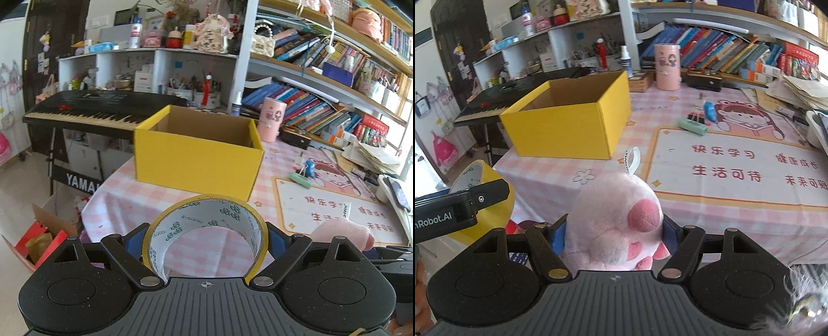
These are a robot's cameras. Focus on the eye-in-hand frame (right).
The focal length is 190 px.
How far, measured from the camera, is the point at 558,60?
85.9cm

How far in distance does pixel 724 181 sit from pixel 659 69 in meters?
0.46

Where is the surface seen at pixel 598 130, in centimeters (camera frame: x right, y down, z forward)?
(-2.7, -7.1, 32.9)

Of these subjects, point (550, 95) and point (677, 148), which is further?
point (550, 95)

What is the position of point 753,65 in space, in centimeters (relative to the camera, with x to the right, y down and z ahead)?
(54.8, -41.7, 51.8)

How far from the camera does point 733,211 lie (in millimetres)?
245

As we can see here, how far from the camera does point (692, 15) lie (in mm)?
578

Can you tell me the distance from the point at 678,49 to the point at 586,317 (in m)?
0.68

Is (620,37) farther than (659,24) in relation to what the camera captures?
Yes

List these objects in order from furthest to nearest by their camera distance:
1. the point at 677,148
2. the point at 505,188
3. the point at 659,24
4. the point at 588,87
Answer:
1. the point at 659,24
2. the point at 588,87
3. the point at 677,148
4. the point at 505,188

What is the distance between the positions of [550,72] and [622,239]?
0.99 meters

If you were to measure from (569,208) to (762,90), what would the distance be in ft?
2.58

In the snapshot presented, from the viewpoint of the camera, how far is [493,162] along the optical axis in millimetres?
1242

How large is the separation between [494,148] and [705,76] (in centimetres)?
223.8

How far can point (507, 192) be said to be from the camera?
14.4 centimetres

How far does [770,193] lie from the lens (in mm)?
249

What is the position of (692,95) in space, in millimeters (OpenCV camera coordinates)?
(258, -249, 561)

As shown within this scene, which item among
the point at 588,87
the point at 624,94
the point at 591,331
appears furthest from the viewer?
the point at 588,87

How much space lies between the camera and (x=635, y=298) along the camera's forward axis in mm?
46

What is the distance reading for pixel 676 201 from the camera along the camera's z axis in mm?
279

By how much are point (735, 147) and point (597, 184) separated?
0.36 m

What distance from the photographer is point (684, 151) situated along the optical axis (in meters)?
0.36

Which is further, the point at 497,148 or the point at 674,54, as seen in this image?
the point at 497,148
